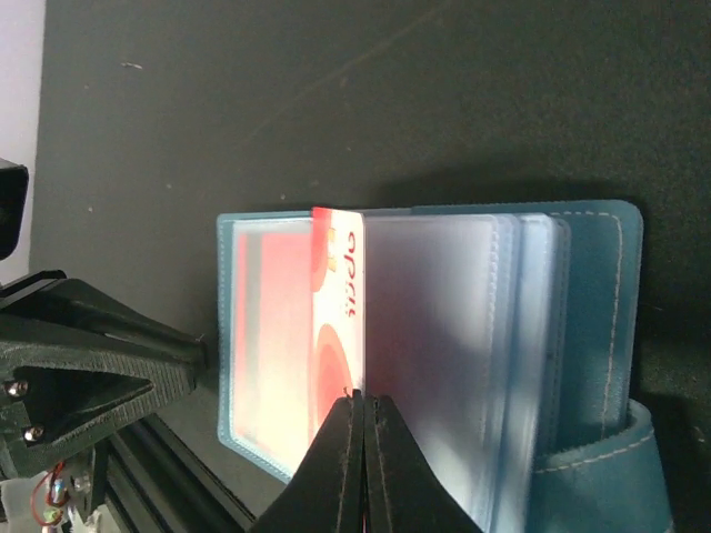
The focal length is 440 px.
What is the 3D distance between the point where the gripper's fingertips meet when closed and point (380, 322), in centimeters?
2.7

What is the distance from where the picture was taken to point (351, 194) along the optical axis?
5.88 inches

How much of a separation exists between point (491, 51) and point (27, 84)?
0.66 metres

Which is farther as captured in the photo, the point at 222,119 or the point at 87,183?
the point at 87,183

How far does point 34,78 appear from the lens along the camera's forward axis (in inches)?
22.38

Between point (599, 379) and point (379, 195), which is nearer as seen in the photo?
point (599, 379)

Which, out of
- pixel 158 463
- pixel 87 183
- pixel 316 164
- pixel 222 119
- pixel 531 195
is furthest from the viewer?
pixel 87 183

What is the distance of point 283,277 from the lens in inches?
6.21

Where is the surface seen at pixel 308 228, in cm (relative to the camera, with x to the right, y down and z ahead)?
(-1.5, -1.4, 14.9)

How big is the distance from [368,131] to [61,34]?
1.591 feet

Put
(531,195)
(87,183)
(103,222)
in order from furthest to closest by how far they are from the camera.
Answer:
(87,183) > (103,222) > (531,195)

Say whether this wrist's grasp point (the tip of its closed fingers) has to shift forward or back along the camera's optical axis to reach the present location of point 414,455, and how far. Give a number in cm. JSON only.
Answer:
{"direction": "back", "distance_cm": 3.0}

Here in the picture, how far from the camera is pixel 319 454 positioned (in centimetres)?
6.6

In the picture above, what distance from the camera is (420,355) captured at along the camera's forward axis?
0.344 feet

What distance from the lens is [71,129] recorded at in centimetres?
41.7

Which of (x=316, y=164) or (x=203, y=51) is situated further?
(x=203, y=51)

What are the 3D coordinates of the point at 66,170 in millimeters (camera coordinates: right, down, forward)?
(-283, -97, 428)

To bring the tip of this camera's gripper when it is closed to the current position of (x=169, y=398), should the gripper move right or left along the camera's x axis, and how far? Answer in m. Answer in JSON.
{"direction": "left", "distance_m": 0.078}

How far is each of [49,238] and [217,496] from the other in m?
0.40

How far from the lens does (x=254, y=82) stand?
193 mm

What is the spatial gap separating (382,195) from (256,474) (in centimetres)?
13.2

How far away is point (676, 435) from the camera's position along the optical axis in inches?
3.35

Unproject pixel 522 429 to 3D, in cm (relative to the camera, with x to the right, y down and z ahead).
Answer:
(3.4, 3.2, 8.5)

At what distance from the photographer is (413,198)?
131mm

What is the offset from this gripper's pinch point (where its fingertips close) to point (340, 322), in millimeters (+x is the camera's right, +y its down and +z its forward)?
(-5, -20, 10)

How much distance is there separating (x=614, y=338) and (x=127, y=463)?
0.31 meters
